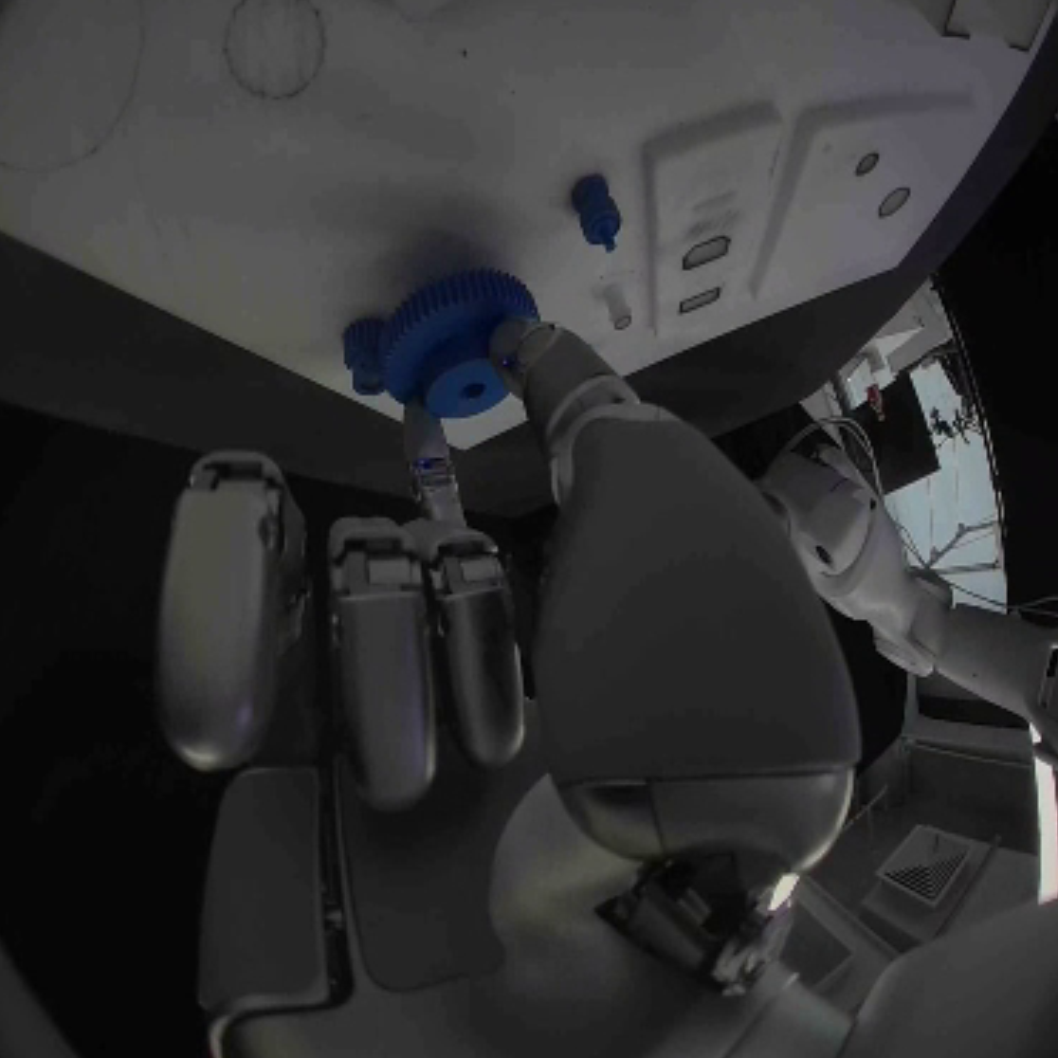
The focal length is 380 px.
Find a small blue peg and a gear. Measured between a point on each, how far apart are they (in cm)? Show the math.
Small blue peg: pixel (595, 217), depth ≈ 11.3 cm
Gear: pixel (439, 342), depth ≈ 13.3 cm
Difference across the image ≈ 6.2 cm
Depth difference = 13.3 - 11.3 = 2.0 cm
Distance = sqrt(difference across the image^2 + depth difference^2) = sqrt(6.2^2 + 2.0^2) = 6.5 cm
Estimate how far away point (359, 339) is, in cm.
13.8
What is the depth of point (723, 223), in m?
0.136
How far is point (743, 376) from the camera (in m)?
0.360
